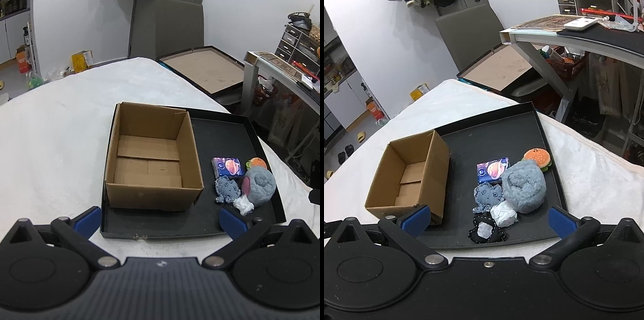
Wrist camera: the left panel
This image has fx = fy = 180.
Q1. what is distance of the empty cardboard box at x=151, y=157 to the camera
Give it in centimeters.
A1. 40.2 centimeters.

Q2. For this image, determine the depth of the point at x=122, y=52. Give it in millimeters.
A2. 1563 millimeters.

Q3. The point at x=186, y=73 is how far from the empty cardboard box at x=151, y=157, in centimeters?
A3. 52.1 centimeters.

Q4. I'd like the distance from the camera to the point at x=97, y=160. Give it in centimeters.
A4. 39.4 centimeters.

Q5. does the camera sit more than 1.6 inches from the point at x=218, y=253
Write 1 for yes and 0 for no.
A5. 1

